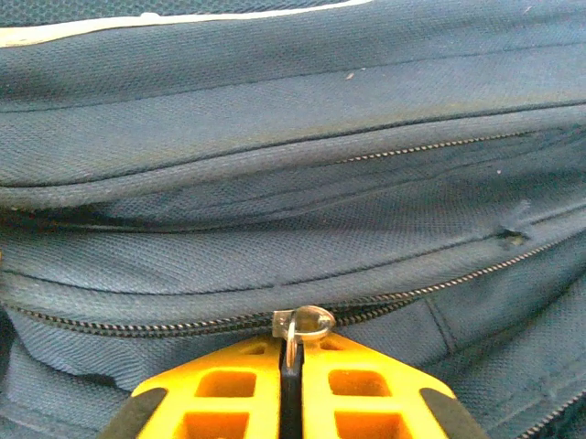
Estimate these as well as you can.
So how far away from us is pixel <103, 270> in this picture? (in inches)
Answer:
around 4.0 inches
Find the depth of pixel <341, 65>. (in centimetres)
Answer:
around 11.2 centimetres
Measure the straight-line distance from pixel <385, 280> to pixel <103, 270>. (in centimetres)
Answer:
around 8.3 centimetres
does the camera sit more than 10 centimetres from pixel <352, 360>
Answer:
nope
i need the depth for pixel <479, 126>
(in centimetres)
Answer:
around 10.7 centimetres
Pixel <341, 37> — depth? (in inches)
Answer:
around 4.3 inches
